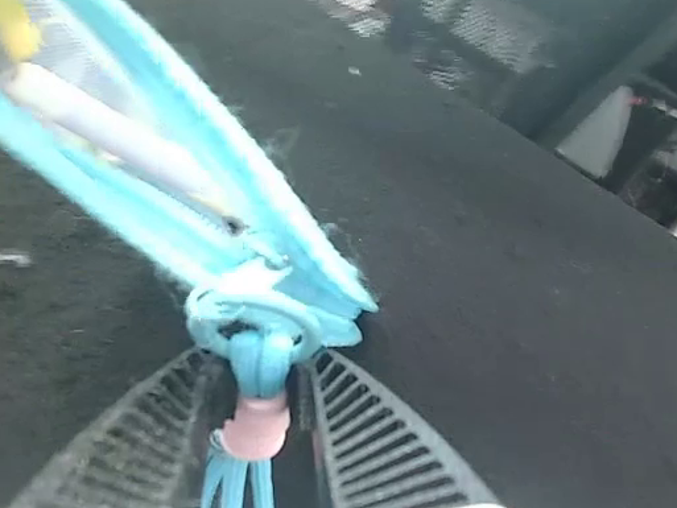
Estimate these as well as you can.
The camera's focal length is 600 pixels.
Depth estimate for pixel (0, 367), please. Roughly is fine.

Around 232 millimetres.

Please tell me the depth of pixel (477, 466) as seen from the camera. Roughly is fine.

Pixel (477, 466) sits about 273 millimetres away.

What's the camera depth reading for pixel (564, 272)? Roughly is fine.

The depth is 373 millimetres.

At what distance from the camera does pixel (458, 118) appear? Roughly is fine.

Looks like 455 millimetres.

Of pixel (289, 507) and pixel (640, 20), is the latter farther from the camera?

yes

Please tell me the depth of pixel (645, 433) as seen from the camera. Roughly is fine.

Pixel (645, 433) sits about 311 millimetres away.

